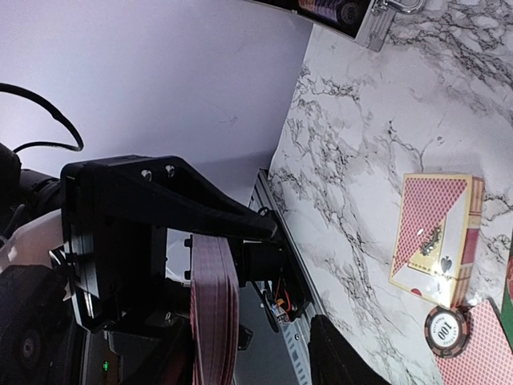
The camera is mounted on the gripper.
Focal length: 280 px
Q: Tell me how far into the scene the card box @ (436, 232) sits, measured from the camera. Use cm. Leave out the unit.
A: 16.2
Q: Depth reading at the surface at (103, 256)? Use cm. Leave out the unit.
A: 12.0
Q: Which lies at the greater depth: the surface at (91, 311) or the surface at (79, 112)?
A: surface at (79, 112)
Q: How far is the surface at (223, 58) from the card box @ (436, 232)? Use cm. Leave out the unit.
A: 42.7
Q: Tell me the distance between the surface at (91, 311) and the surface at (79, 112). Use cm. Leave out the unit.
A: 45.5
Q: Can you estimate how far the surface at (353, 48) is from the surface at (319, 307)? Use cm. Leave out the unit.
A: 33.1
